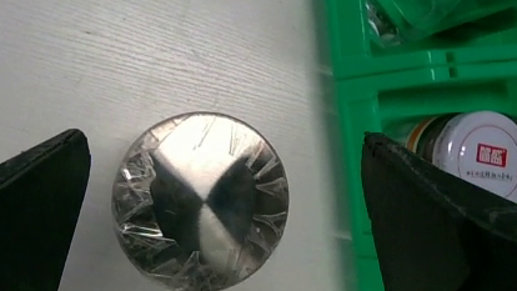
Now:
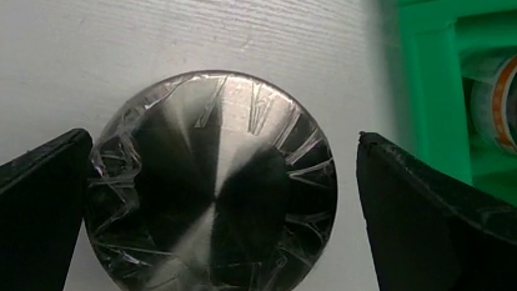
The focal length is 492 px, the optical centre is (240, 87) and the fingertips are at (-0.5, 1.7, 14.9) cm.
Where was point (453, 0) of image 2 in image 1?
[375, 77]
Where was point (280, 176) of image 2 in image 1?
[249, 187]
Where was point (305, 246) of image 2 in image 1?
[266, 238]
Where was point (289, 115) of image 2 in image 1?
[257, 145]
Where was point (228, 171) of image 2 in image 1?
[214, 182]
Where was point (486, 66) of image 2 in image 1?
[401, 130]
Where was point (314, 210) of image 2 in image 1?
[272, 212]
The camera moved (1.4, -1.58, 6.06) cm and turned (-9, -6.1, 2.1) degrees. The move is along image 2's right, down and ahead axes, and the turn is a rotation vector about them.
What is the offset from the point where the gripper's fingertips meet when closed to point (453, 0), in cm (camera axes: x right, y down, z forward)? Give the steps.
Match in image 1: (375, 77)
Lens distortion: small, but the parallax is too slight for a reliable depth
Estimated depth ≈ 24.6 cm
Right of the camera ≈ 10.8 cm
Down from the camera ≈ -4.4 cm
From the fingertips = (right, down, depth) − fingertips = (10.8, -4.4, 24.6) − (-0.5, 1.7, 14.9) = (11.3, -6.1, 9.7) cm
Between the fingers? no
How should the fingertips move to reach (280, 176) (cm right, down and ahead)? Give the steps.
Match in image 1: (249, 187)
Lens distortion: small
Corrected for the turn = (249, 187) rotated by (9, 6.1, -2.1) degrees = (303, 107)
Parallax in y = 107 − 176 = -69 px
Pixels from centre = 107 − 87 = 20 px
Depth = (focal length × move down − pixels from centre × move ahead) ÷ parallax = (492 × (-1.58) − 20 × 6.06) ÷ (-69) = (-777.36 − 121.2) ÷ (-69) = -898.56 ÷ (-69) = 13.0 cm
Right of the camera = (x − centre x) × depth ÷ focal length = (280 − 240) × 13.0 ÷ 492 = 1.1 cm
Down from the camera = (y − centre y) × depth ÷ focal length = (176 − 87) × 13.0 ÷ 492 = 2.4 cm
From the fingertips = (right, down, depth) − fingertips = (1.1, 2.4, 13.0) − (-0.5, 1.7, 14.9) = (1.6, 0.7, -1.9) cm
Between the fingers? maybe
